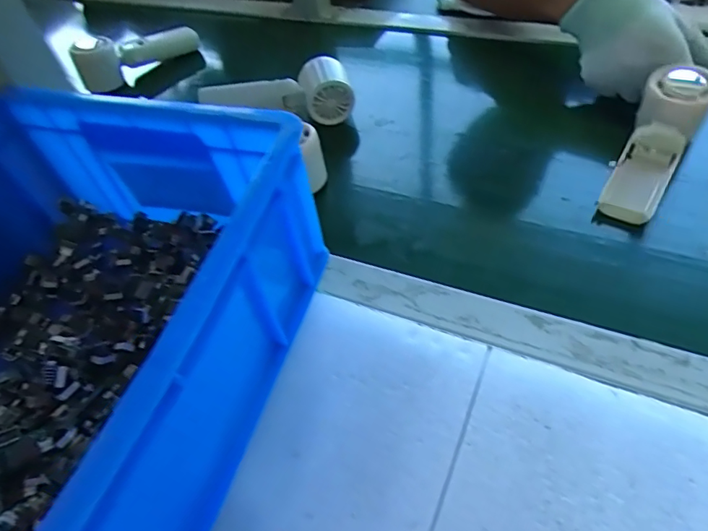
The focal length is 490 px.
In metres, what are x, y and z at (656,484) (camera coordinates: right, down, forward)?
(0.159, 0.115, 0.262)

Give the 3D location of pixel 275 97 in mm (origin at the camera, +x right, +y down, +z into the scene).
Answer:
(-85, -182, 529)

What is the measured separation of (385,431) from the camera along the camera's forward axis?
29.9 cm

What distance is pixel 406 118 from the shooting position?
0.928 m

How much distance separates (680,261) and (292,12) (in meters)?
0.611

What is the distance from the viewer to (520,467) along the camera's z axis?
274 mm

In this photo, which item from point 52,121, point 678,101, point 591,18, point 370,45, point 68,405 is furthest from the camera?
point 370,45

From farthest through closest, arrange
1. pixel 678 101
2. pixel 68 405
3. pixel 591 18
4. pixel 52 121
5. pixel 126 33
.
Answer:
1. pixel 126 33
2. pixel 591 18
3. pixel 678 101
4. pixel 52 121
5. pixel 68 405

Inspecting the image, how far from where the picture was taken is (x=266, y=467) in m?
0.290

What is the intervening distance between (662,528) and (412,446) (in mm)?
129

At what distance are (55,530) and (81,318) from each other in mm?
210

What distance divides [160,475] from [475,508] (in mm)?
161

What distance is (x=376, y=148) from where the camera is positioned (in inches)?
36.57

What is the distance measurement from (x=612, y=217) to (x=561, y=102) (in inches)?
14.62

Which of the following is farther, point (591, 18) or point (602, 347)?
point (591, 18)

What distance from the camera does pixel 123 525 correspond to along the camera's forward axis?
202mm

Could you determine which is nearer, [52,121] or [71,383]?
[71,383]

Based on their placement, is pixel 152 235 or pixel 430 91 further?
pixel 430 91

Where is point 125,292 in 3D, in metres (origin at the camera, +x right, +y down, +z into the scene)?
(-0.167, 0.019, 0.357)

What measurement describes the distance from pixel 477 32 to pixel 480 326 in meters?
0.491

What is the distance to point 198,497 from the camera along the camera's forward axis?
0.262m

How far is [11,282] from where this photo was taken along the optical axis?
383mm

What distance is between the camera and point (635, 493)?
0.261m
